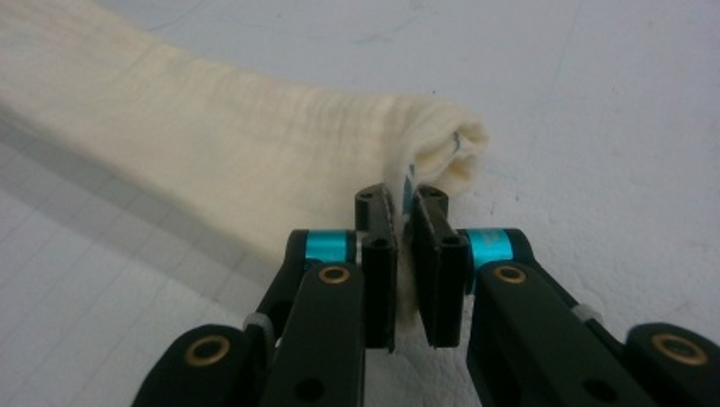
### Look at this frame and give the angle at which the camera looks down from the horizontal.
57 deg

